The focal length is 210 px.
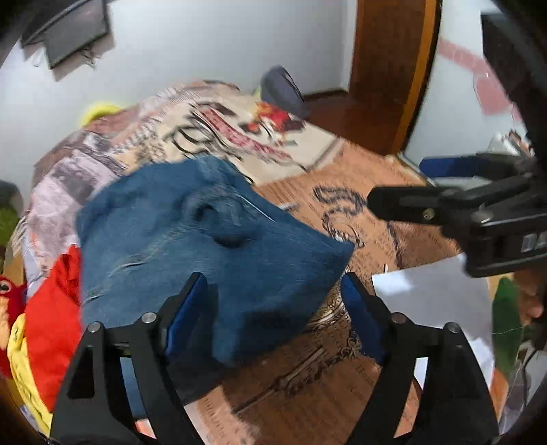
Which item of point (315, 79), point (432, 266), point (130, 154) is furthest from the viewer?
point (315, 79)

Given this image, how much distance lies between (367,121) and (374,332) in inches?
72.89

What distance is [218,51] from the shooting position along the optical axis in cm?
98.3

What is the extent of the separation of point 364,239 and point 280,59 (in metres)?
1.623

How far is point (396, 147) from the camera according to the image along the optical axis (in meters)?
1.035

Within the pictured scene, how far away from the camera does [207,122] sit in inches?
15.75

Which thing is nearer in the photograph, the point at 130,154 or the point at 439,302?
the point at 439,302

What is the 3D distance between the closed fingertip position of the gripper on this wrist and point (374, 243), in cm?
15.7

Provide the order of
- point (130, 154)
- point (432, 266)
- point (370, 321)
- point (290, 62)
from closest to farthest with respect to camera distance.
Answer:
point (370, 321) → point (432, 266) → point (130, 154) → point (290, 62)

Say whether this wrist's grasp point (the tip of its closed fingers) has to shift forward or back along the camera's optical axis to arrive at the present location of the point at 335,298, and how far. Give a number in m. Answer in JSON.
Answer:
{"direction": "forward", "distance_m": 0.050}

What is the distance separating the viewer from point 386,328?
6.6 centimetres

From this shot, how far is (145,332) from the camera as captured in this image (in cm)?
6.2

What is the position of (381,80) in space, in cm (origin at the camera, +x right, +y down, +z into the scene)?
(92.4, -120.4, 133.0)

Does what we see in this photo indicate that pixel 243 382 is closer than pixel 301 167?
Yes

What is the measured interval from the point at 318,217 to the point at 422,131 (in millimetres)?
1079

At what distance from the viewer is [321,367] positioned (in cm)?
14.0

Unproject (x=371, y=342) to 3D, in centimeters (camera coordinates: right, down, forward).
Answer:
(4.0, 5.0, 6.8)

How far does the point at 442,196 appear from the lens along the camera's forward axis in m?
0.079

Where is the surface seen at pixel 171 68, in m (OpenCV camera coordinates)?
(-0.618, -0.923, 0.909)

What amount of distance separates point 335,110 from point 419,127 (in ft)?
2.963

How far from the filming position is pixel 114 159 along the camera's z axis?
0.374 meters

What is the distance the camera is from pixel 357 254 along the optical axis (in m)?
0.222

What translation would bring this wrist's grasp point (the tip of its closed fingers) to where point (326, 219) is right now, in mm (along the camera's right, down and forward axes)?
(67, -37, 130)

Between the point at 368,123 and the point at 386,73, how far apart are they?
51.5cm

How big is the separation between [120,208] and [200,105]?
13.85 inches

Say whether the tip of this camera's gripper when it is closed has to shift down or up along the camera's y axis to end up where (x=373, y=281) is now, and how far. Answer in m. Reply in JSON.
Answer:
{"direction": "down", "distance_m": 0.029}

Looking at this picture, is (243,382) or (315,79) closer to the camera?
(243,382)
